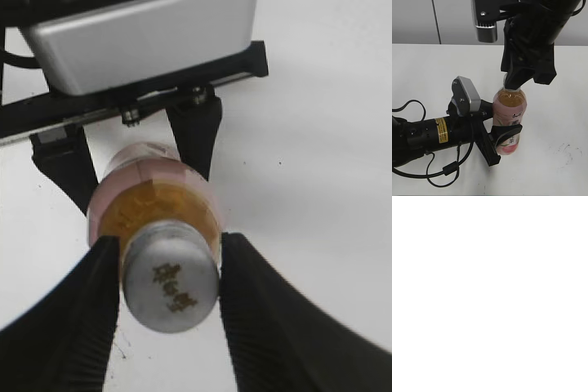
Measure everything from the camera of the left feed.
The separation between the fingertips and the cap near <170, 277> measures 0.7 cm.
